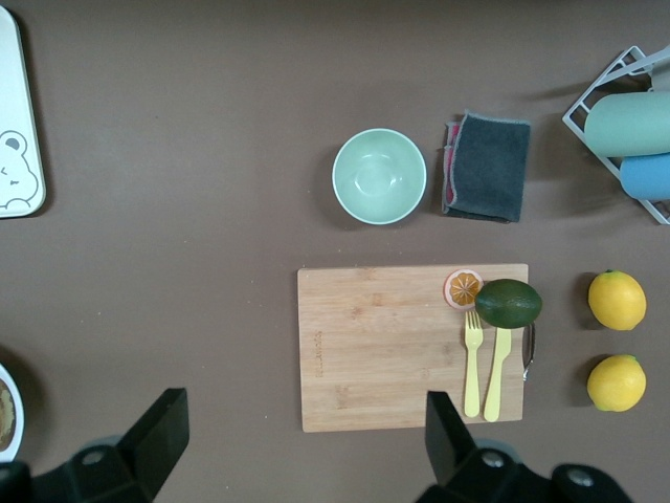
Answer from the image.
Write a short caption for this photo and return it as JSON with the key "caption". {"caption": "Overhead view of a tabletop with kitchen items and a robot gripper"}
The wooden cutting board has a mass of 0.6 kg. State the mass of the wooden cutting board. The wooden cutting board has a mass of 0.6 kg.
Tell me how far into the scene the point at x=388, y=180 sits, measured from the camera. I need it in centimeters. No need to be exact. 55 cm
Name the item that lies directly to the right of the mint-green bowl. A folded dark grey-blue cloth lies to the right of the bowl.
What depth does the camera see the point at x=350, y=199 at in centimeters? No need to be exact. 54 cm
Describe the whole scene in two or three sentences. A brownish-grey tabletop is seen from above, with a wooden board, a mint-green bowl, folded dark cloth, yellow lemons and a white rack of cups or rolls arranged on it. Yellow cutlery, a dark green fruit and a dried citrus slice rest on the board. Black gripper fingers show at the bottom edge, and parts of a white tray-like object and a white dish appear at the left.
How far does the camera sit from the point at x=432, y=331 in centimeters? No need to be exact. 58 cm
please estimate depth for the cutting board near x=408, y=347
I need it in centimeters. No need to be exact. 58 cm
